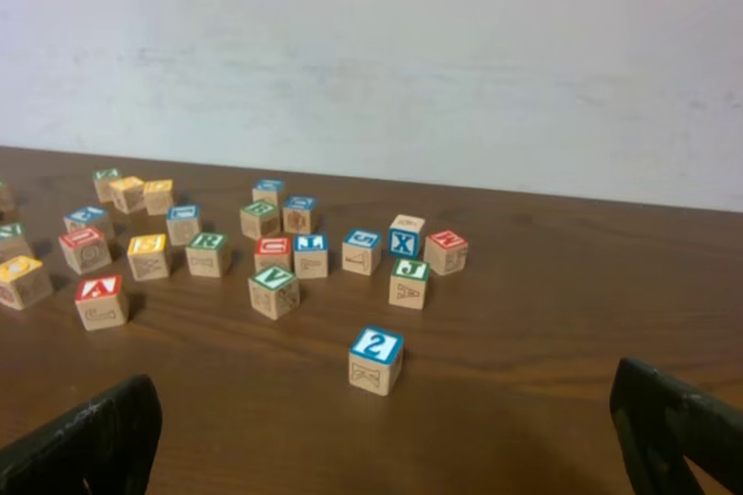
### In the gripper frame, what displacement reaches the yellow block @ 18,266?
left: 29.7 cm, down: 9.7 cm, forward: 25.3 cm

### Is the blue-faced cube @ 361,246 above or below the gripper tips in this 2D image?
above

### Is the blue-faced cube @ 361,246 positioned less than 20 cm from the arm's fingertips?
no

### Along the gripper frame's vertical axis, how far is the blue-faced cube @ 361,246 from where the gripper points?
down: 10.2 cm

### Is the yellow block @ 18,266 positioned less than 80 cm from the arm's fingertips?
yes

